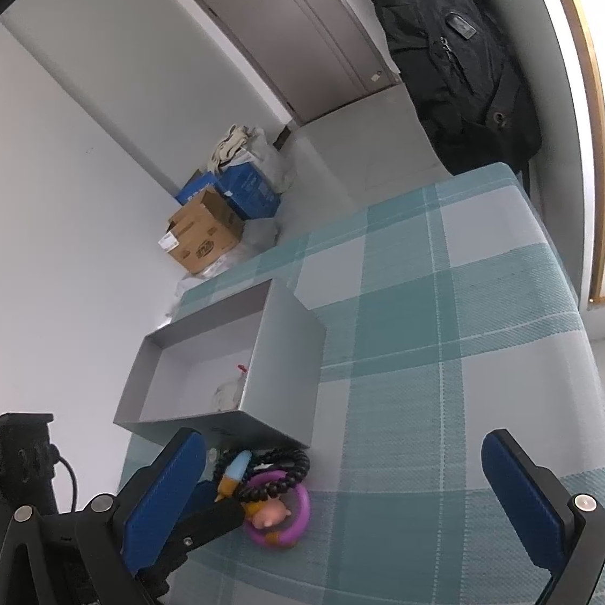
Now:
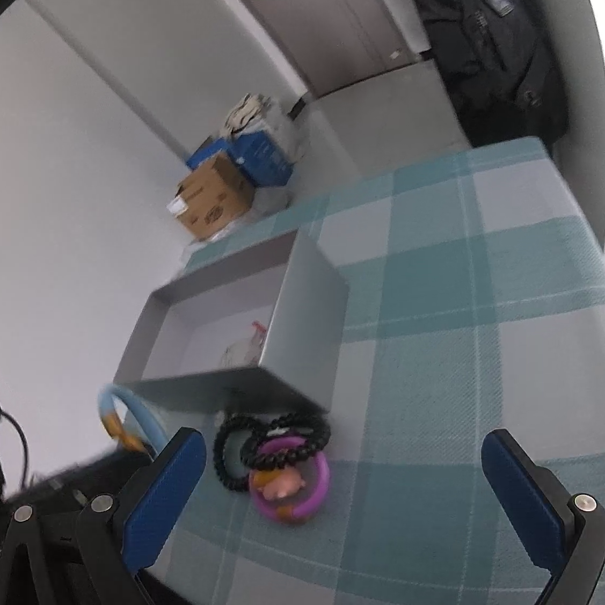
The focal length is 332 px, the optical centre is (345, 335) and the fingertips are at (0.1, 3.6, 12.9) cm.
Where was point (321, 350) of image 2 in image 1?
[300, 390]
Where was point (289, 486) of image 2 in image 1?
[274, 515]
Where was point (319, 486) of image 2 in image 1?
[301, 515]
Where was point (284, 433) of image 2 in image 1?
[269, 467]
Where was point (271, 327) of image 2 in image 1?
[249, 374]
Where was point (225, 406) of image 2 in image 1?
[216, 444]
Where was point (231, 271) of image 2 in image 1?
[218, 316]
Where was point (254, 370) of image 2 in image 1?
[237, 413]
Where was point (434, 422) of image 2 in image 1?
[404, 454]
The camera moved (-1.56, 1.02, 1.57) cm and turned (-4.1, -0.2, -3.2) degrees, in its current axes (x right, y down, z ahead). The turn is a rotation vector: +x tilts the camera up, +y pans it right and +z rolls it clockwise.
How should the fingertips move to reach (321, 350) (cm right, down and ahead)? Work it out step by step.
Same point in image 1: (300, 390)
Lens distortion: small
Without the rotation = (300, 390) rotated by (4.1, 0.2, 3.2) degrees = (299, 363)
Shift in x = 299 − 321 = -22 px
Pixels from centre = 299 − 345 = -46 px
Depth = (focal length × move right − pixels from centre × move ahead) / shift = (332 × (-1.56) − (-46) × 1.57) / (-22) = (-517.92 − (-72.22)) / (-22) = -445.7 / (-22) = 20.3 cm
Right of the camera = (x − centre x) × depth / focal length = (321 − 345) × 20.3 / 332 = -1.5 cm
Down from the camera = (y − centre y) × depth / focal length = (350 − 335) × 20.3 / 332 = 0.9 cm
From the fingertips = (right, down, depth) − fingertips = (-1.5, 0.9, 20.3) − (0.1, 3.6, 12.9) = (-1.6, -2.7, 7.4) cm
Between the fingers? no
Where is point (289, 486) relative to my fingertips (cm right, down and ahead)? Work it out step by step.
Same point in image 1: (274, 515)
Lens distortion: too large to triangulate
Depth by eye ≈ 16.0 cm
Right of the camera ≈ -3.0 cm
Down from the camera ≈ 7.9 cm
From the fingertips = (right, down, depth) − fingertips = (-3.0, 7.9, 16.0) − (0.1, 3.6, 12.9) = (-3.1, 4.3, 3.1) cm
Between the fingers? no
